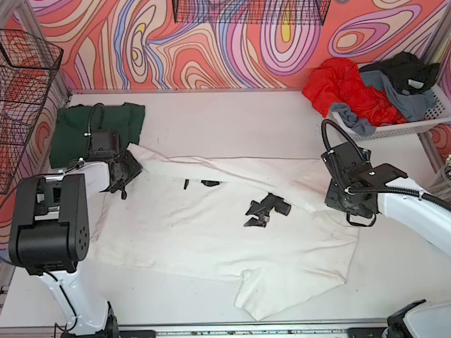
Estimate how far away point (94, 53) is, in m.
1.17
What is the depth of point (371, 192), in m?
0.62
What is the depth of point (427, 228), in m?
0.53
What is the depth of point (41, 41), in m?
1.09
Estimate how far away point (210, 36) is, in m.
1.14
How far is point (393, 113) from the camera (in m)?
1.09
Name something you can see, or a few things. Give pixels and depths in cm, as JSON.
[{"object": "white printed t-shirt", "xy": [255, 224], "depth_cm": 92.7}, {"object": "red t-shirt", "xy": [328, 83], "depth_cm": 109.4}, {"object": "grey t-shirt", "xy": [408, 105], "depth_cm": 108.9}, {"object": "white plastic laundry basket", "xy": [441, 108], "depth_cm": 109.2}, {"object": "black t-shirt", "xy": [406, 69], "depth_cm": 114.1}]
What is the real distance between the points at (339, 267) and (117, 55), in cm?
89.8
